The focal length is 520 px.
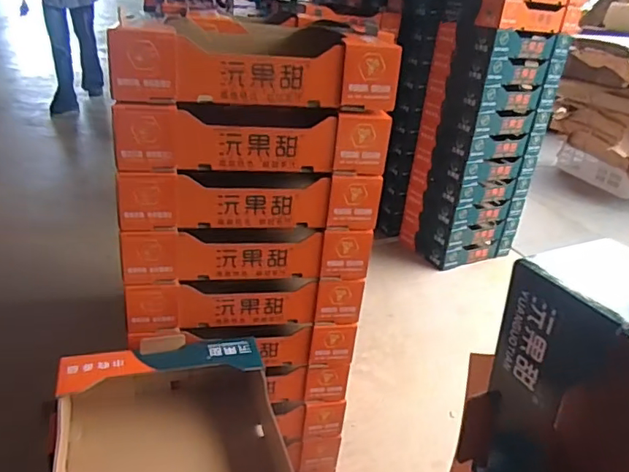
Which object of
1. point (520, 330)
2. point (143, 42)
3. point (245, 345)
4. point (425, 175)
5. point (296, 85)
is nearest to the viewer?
point (520, 330)

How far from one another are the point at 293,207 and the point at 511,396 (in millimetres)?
477

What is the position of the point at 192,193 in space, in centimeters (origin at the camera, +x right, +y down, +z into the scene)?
(-17.7, -6.1, 76.0)

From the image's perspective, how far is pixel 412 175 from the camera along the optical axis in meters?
2.120

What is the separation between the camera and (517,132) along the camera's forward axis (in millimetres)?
1930

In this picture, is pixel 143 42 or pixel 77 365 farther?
pixel 77 365

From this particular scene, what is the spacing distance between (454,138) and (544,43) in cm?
42.4

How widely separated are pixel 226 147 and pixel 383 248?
159.5 cm

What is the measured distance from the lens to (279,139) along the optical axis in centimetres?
75.1

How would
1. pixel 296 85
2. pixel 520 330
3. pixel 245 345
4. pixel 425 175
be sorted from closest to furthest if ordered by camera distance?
pixel 520 330 < pixel 296 85 < pixel 245 345 < pixel 425 175

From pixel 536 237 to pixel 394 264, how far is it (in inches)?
27.65

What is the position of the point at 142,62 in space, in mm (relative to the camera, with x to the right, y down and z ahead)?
(-219, -220, 665)

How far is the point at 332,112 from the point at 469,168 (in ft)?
4.116

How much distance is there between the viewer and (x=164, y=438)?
783mm

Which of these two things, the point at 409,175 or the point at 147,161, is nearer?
the point at 147,161

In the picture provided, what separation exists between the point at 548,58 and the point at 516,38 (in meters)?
0.196

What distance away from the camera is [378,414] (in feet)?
4.511

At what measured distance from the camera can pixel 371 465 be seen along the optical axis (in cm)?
122.6

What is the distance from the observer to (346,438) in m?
1.308

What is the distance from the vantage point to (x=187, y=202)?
2.513 ft

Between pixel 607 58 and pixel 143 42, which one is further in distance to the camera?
pixel 607 58

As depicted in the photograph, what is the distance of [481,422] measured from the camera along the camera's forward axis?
40.0 cm

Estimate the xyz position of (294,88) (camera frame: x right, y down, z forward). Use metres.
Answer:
(-0.027, -0.204, 0.722)
